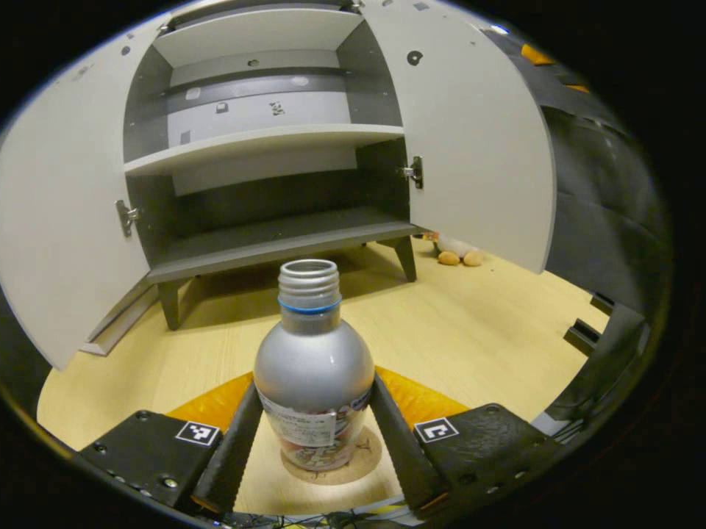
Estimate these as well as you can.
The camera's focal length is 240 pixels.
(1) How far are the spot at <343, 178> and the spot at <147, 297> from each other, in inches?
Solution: approx. 22.3 inches
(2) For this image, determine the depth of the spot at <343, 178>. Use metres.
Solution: approx. 0.547 metres
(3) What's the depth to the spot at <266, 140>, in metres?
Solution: approx. 0.277 metres
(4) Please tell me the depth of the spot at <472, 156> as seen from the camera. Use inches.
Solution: approx. 9.0 inches
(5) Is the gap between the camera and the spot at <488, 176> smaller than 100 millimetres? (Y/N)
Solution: N
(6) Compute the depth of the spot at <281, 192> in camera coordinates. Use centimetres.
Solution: approx. 50.6 centimetres
